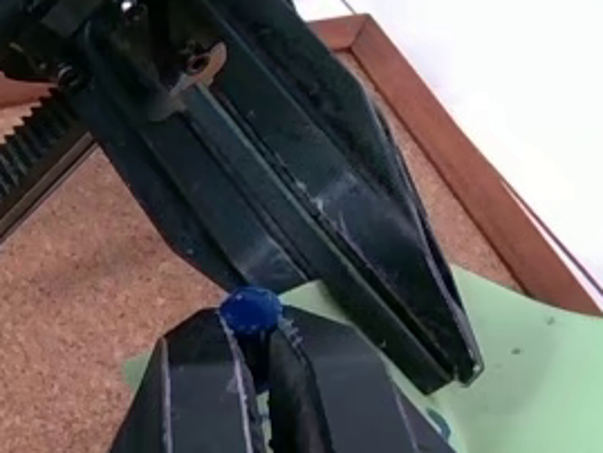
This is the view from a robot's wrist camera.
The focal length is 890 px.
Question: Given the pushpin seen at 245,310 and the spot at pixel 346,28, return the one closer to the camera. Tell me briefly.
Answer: The pushpin seen at 245,310, I think.

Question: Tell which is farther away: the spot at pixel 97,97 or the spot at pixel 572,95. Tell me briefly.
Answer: The spot at pixel 572,95, by depth.

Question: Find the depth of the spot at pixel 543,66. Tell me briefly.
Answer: Maybe 0.376 meters.

